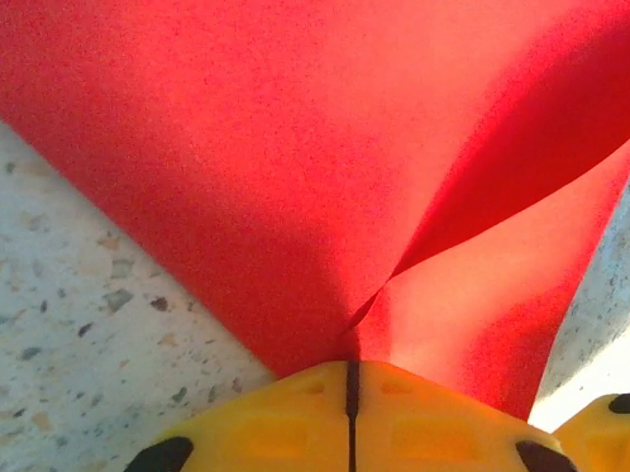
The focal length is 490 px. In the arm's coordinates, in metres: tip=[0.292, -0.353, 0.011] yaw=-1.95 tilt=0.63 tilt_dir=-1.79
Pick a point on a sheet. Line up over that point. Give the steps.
Sheet: pixel (321, 91)
Where the gripper would land: (348, 381)
Offset right in the image ≈ -0.005 m
Offset up in the image ≈ 0.055 m
Image right, in the arm's axes = (cos(yaw), sin(yaw)) = (cos(-1.95), sin(-1.95)) = (-0.370, -0.929)
Image up, in the arm's axes = (-sin(yaw), cos(yaw)) = (0.929, -0.370)
Move = offset right · image right + offset up · image up = -0.005 · (-0.370, -0.929) + 0.055 · (0.929, -0.370) = (0.053, -0.016) m
New position = tip + move = (0.292, -0.353) + (0.053, -0.016) = (0.345, -0.369) m
Length of the move = √(0.053² + (-0.016)²) = 0.055 m
Lined up already (within 0.02 m)? 0.055 ≥ 0.02, so no
